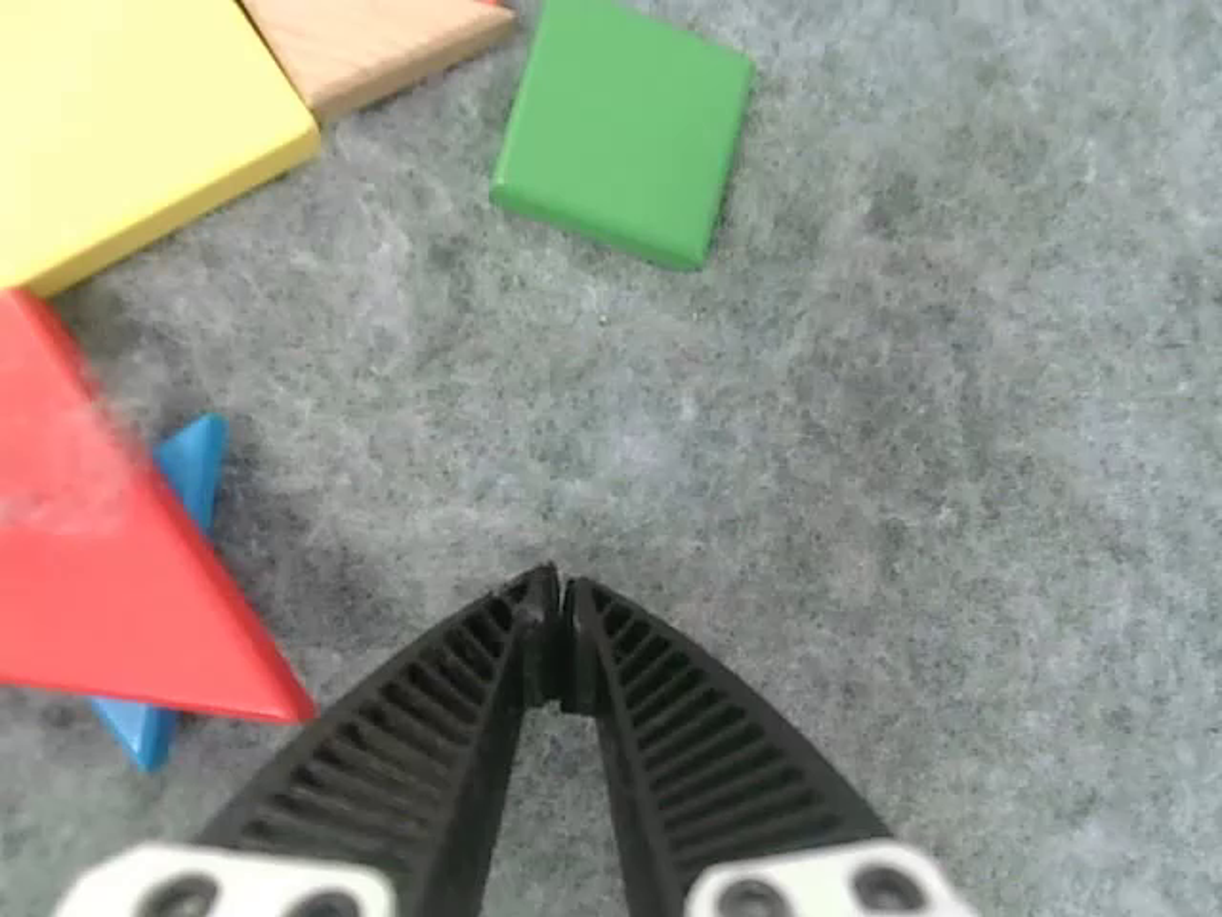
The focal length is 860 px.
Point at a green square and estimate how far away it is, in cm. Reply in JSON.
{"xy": [623, 127], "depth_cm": 13.2}
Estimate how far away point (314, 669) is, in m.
0.126
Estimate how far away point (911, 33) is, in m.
0.151
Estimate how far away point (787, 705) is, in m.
0.139
